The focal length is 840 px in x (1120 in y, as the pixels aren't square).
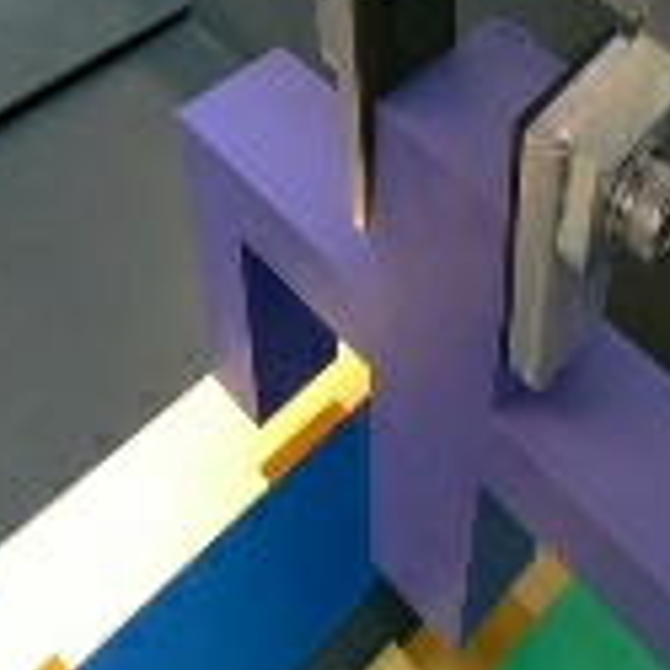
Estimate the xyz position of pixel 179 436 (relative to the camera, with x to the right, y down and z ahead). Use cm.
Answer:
(-4.9, 2.5, 27.4)

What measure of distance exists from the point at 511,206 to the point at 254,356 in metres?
0.11

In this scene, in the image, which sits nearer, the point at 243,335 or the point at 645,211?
the point at 645,211

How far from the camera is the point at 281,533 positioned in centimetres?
21.8

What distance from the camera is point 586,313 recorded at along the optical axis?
0.14m

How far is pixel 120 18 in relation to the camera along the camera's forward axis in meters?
0.49

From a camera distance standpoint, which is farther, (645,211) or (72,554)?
(72,554)

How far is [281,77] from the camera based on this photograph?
0.675ft

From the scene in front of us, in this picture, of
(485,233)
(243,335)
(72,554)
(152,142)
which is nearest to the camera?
(485,233)

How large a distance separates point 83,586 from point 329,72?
0.24 m

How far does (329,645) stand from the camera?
8.07 inches

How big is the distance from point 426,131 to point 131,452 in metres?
0.17

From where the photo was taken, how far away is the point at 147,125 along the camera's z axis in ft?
1.50

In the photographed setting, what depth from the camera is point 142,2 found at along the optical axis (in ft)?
1.63

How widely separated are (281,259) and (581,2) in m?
0.17

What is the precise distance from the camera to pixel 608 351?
15.6 centimetres

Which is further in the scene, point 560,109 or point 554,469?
point 554,469

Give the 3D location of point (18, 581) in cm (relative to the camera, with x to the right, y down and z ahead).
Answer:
(-9.2, 5.4, 25.0)

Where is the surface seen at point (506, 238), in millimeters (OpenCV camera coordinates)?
(27, -11, 129)

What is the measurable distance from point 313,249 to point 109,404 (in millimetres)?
204

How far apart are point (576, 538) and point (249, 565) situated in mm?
97

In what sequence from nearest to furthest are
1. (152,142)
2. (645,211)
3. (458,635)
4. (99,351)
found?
1. (645,211)
2. (458,635)
3. (99,351)
4. (152,142)

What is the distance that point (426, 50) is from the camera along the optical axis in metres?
0.15
